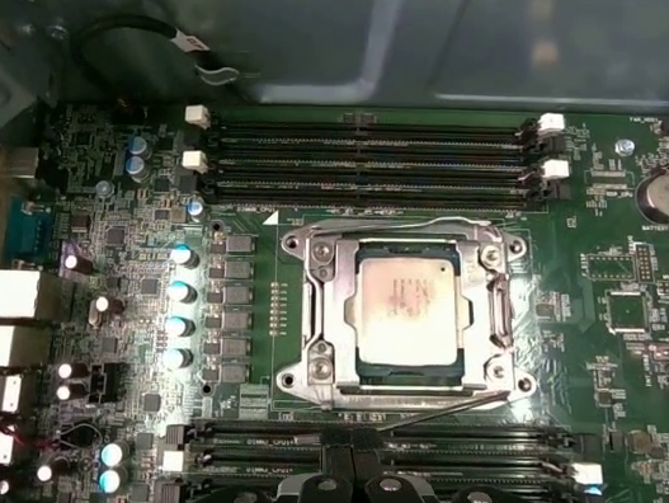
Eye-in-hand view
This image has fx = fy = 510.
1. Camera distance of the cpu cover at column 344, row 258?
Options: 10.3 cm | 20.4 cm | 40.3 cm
20.4 cm
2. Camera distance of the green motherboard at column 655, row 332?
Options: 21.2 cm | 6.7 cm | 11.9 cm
21.2 cm
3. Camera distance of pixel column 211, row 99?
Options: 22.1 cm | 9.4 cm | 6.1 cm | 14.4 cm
22.1 cm
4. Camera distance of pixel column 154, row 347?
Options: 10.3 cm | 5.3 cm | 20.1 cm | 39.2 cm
20.1 cm
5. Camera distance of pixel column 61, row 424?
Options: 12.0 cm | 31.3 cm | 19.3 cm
19.3 cm
